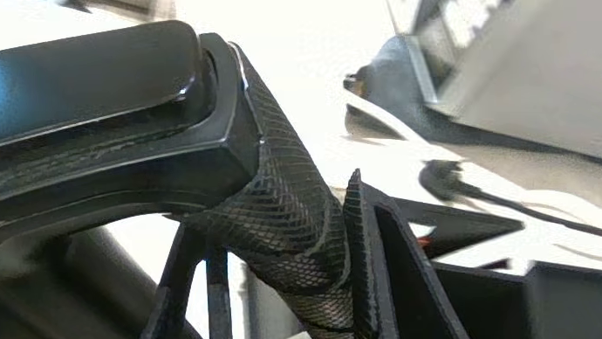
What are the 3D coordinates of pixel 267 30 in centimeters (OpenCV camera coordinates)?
(-3.5, -13.3, 56.5)

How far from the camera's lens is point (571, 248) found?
1.709ft

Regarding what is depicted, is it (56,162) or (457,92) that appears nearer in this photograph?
(56,162)

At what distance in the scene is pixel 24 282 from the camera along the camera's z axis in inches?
3.41

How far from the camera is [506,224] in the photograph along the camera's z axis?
36.9 cm

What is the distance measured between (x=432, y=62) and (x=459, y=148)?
82 millimetres

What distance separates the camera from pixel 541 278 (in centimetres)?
47.2

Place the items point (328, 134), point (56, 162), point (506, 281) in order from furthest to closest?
point (328, 134) → point (506, 281) → point (56, 162)

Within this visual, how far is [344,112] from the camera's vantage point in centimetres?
51.6

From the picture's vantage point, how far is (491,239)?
37.0 cm

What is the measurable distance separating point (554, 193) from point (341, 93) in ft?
0.716

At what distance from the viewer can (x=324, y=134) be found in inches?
19.16

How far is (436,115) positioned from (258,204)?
474mm

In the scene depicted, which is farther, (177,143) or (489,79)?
(489,79)

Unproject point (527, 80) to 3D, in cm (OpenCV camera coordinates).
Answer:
(18.8, -7.2, 50.6)

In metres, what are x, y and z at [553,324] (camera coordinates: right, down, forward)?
(0.192, 0.120, 0.444)

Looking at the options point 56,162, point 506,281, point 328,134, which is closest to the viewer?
point 56,162

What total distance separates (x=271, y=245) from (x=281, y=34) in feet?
1.627

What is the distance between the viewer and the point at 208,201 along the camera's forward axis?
0.083m

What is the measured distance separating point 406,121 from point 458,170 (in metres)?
0.063

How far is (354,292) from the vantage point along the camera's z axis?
4.00 inches

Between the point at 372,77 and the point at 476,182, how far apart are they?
0.130m
